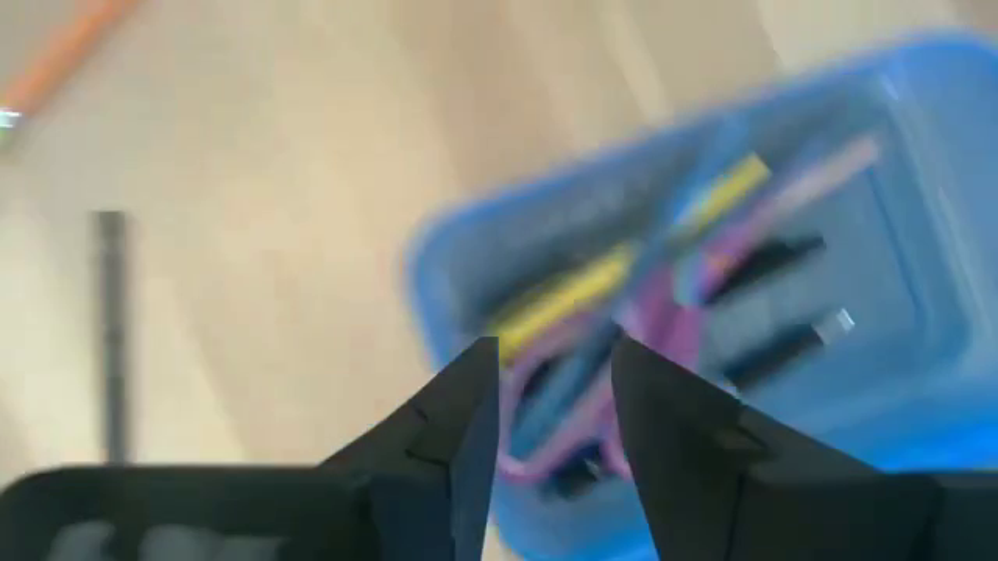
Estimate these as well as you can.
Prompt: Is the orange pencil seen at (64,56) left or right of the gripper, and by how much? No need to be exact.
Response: 20cm to the left

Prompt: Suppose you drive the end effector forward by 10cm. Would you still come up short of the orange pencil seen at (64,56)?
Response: Yes

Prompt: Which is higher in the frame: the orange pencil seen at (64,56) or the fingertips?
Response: The orange pencil seen at (64,56)

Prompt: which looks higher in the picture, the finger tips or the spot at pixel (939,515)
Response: The finger tips

